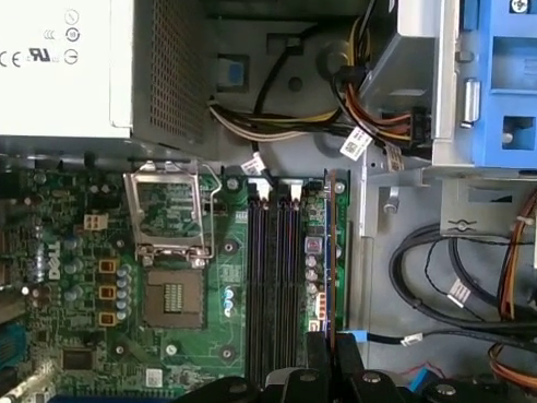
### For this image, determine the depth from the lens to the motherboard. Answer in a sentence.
It's 30.0 centimetres away.

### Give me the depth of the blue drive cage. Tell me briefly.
Roughly 14.4 centimetres.

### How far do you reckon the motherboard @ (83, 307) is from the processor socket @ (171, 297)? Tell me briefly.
Estimated: 6.3 centimetres.

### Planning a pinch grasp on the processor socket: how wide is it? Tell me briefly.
The processor socket: about 3.9 centimetres.

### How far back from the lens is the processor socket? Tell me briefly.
Roughly 29.9 centimetres.

